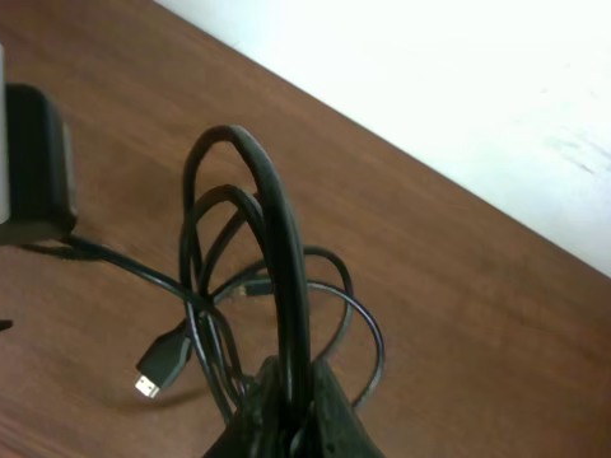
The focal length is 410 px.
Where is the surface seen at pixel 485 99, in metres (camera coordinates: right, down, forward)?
(0.154, -0.111, 0.353)

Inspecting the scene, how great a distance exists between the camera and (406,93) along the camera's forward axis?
15.15 inches

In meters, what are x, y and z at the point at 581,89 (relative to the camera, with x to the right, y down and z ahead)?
(0.206, -0.104, 0.307)

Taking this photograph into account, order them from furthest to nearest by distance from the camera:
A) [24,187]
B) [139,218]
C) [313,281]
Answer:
[313,281] → [139,218] → [24,187]

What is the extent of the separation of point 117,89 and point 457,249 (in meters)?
0.38

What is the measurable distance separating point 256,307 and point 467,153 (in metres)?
0.26

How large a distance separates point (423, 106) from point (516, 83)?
0.09 meters

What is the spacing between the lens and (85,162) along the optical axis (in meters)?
0.36

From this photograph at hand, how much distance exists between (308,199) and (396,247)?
0.10 m

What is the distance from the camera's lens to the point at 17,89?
111 millimetres

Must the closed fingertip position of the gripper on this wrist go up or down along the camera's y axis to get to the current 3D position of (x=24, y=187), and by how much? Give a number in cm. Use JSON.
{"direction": "up", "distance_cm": 4.6}

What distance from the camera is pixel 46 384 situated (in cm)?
31.1

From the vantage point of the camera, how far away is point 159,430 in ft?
1.06

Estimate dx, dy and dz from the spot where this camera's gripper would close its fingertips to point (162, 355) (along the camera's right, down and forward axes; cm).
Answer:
(-11.6, 6.9, 24.2)

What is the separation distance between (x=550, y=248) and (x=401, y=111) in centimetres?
24.7

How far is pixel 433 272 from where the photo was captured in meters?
0.43

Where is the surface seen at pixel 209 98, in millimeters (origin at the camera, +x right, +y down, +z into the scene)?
(-95, -130, 409)

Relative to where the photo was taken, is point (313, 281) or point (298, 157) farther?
point (298, 157)

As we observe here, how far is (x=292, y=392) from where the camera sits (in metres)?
0.07

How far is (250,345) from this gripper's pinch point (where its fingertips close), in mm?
278

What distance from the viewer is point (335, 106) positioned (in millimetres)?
443

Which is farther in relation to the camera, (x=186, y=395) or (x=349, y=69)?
(x=349, y=69)

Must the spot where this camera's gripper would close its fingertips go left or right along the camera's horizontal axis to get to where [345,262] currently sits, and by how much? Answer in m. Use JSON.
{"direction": "right", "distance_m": 0.040}

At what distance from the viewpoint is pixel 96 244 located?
0.34m

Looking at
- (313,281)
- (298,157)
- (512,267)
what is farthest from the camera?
(512,267)

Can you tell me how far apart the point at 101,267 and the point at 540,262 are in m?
0.46

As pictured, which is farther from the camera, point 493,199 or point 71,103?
point 493,199
